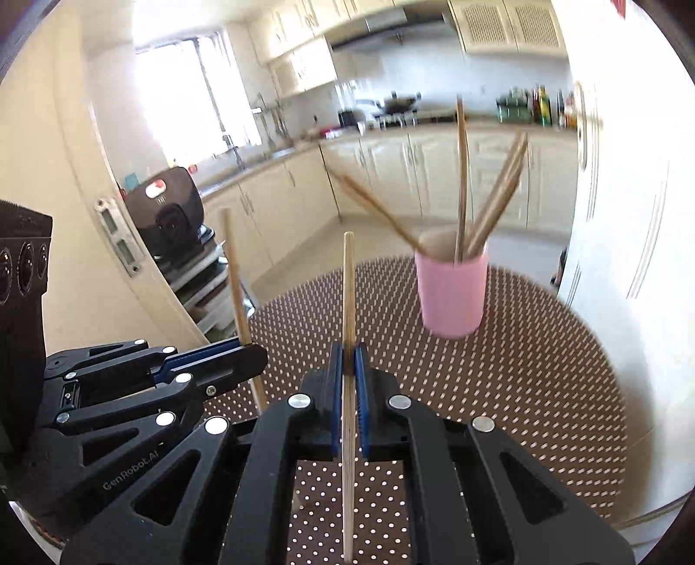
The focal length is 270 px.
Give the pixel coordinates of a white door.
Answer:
(621, 217)

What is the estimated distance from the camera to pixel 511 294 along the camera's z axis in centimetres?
32.3

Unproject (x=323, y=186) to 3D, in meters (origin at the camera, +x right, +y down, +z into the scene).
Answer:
(-0.182, -0.794, 2.102)

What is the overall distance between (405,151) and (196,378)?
1.841 m

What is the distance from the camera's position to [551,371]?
0.714 ft

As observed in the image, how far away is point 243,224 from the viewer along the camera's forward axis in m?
1.579

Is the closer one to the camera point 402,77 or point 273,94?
point 402,77

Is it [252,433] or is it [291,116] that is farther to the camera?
[291,116]

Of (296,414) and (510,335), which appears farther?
(510,335)

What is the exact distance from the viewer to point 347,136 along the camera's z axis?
1792mm

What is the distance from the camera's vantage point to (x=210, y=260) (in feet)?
2.818

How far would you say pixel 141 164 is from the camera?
1.341 m

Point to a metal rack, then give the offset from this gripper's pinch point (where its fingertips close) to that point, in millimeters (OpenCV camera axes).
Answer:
(200, 269), offset (-503, -85, 705)

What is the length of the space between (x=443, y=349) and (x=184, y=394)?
273 millimetres

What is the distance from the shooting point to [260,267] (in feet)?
5.748

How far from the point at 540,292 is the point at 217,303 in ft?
3.181

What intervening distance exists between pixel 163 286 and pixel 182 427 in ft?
1.308

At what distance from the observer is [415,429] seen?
2.71 inches

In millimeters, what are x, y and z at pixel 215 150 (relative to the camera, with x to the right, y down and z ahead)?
(-1094, -1117, 1858)
